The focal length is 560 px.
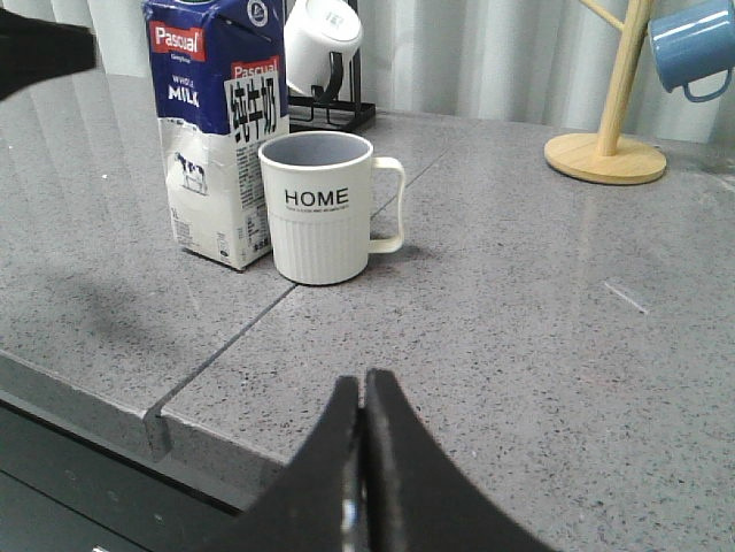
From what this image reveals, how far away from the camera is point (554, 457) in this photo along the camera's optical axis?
0.29m

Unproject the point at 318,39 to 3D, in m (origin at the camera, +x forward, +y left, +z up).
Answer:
(0.632, 0.050, 0.248)

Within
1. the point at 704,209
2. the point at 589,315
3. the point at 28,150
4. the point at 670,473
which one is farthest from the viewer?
the point at 28,150

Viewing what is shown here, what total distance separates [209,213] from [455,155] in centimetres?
33.8

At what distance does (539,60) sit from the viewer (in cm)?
75.1

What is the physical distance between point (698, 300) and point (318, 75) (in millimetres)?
468

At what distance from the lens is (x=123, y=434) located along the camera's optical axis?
0.34 metres

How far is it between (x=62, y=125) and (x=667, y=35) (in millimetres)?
756

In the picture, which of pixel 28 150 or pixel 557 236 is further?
pixel 28 150

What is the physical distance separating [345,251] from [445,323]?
0.298 ft

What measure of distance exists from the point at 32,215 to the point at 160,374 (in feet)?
0.98

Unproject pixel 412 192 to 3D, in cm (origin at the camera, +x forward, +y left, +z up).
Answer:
(57.6, -5.0, 7.2)

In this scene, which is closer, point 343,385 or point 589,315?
point 343,385

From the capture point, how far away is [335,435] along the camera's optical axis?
8.7cm

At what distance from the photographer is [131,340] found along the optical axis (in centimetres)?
37.6

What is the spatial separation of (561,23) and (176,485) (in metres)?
0.68

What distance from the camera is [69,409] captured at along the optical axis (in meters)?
0.36

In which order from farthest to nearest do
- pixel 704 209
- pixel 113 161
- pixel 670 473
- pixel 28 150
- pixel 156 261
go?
pixel 28 150 > pixel 113 161 > pixel 704 209 > pixel 156 261 > pixel 670 473

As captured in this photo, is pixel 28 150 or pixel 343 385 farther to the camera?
pixel 28 150

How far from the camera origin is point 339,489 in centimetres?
7.3

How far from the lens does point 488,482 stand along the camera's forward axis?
0.899ft

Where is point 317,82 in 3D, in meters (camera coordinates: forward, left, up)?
(0.682, 0.056, 0.217)

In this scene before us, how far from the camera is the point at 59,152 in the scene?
704 millimetres
